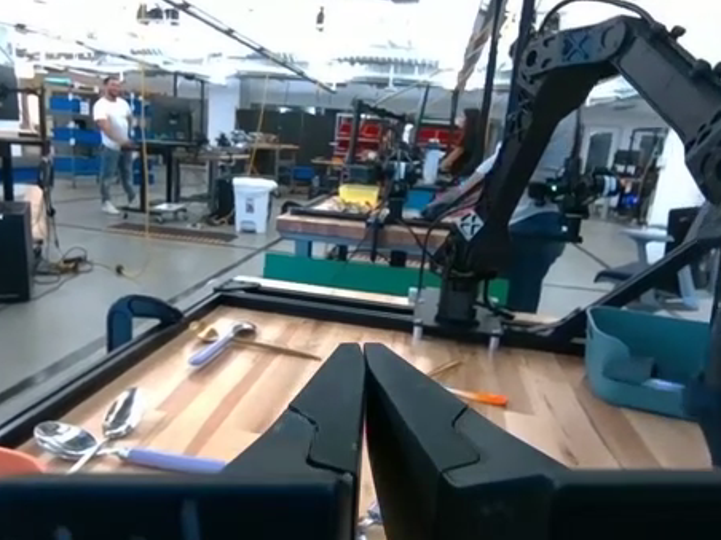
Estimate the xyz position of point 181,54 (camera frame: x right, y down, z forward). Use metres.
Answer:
(-1.837, -2.199, 5.154)

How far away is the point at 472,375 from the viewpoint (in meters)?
0.643

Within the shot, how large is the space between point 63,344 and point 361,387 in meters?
2.982

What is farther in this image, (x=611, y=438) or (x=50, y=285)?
(x=50, y=285)

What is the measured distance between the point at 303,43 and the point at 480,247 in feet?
16.426

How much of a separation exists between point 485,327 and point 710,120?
1.323 feet

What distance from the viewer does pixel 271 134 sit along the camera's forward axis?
18.077ft

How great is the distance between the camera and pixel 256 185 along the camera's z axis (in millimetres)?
5486

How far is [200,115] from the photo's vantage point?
5.424 metres

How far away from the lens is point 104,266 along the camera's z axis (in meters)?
4.049

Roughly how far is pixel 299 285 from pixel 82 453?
0.541m

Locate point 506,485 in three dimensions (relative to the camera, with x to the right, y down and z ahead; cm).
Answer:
(1.3, 1.9, 4.6)

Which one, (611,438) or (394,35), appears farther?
(394,35)

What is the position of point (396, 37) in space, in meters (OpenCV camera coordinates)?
(0.338, -2.267, 5.099)

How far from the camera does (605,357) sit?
1.954 feet

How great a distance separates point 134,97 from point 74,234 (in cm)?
157.6

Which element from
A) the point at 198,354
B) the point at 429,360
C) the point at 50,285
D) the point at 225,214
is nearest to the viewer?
the point at 198,354

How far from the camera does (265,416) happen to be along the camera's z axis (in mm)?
495

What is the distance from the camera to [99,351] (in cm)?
256.7

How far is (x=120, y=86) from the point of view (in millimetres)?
5113

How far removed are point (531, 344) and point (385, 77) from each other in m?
4.937

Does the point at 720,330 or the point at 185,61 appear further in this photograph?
the point at 185,61

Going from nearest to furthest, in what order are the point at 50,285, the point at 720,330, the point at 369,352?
the point at 369,352
the point at 720,330
the point at 50,285
